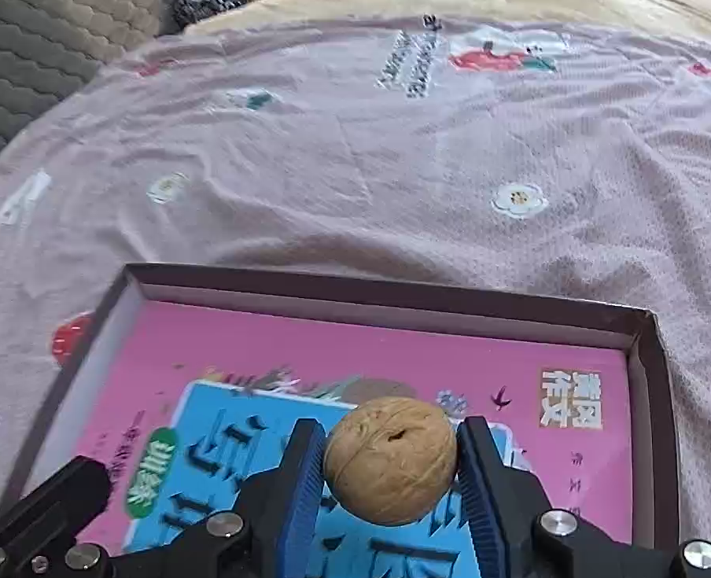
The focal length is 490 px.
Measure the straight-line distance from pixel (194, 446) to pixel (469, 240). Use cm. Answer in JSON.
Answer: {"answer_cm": 19.3}
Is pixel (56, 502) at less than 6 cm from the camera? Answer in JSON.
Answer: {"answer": false}
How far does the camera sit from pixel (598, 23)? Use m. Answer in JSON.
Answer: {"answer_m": 0.579}
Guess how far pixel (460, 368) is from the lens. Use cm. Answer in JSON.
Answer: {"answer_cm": 23.2}
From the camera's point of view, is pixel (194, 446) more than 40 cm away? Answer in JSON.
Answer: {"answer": false}
